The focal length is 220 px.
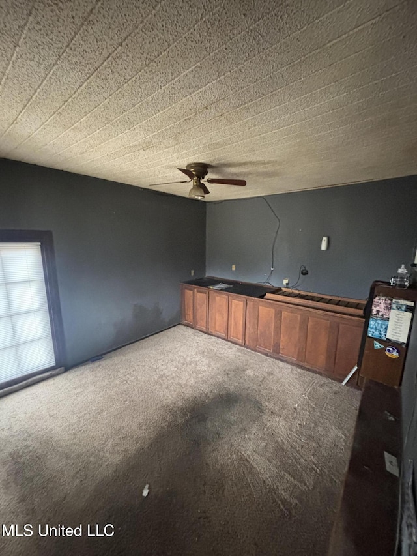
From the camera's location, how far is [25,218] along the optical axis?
249 cm

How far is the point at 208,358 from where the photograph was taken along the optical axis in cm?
336

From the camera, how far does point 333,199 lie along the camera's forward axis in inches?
129

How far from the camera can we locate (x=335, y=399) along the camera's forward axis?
2.49 metres

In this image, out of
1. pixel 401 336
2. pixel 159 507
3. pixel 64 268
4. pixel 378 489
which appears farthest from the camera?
pixel 64 268

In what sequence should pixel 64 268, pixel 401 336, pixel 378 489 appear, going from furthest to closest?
pixel 64 268, pixel 401 336, pixel 378 489

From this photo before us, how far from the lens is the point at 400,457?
135 cm

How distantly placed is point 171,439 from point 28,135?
9.22 ft

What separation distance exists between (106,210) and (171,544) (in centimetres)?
340

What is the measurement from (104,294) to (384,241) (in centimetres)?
401

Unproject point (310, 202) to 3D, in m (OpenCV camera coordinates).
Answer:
(1.62, -1.20, 3.50)

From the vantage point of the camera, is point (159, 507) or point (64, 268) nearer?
point (159, 507)

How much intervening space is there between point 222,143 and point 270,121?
1.58 ft

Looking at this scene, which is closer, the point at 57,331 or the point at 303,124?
the point at 303,124

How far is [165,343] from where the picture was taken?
3807 millimetres

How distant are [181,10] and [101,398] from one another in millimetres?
3063

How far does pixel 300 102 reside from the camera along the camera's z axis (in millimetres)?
1264

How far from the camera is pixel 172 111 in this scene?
1.39 m

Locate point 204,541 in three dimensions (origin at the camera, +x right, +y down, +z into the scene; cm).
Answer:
(-3, 157, 131)

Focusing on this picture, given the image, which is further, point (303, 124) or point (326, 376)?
point (326, 376)

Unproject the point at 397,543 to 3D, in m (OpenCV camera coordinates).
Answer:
(0.81, 1.14, 0.94)

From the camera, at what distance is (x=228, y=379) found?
9.35 ft

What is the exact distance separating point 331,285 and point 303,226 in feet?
3.41
